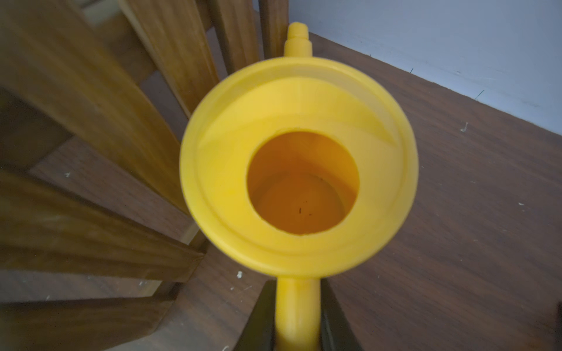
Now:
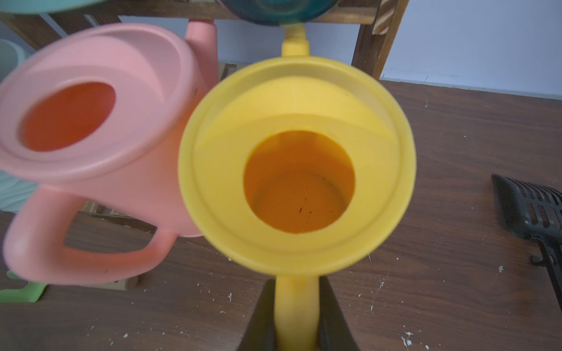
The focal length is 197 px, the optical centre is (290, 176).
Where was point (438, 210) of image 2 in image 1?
[400, 334]
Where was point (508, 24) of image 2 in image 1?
out of view
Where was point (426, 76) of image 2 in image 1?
[473, 95]
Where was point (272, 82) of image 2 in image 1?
moved
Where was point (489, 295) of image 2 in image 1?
out of view
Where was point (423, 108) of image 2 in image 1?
[449, 139]
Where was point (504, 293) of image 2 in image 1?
out of view
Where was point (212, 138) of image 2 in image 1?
moved
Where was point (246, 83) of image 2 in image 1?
moved
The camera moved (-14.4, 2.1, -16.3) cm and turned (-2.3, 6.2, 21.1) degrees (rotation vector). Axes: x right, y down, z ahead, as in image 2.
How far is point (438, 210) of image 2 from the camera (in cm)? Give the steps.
Match in image 1: (400, 334)
Lens distortion: small, but non-square pixels can throw off triangulation
Depth by eye ≈ 33.1 cm
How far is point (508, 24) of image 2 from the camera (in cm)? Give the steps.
Match in image 1: out of view, so can't triangulate
Depth by eye ≈ 35.4 cm
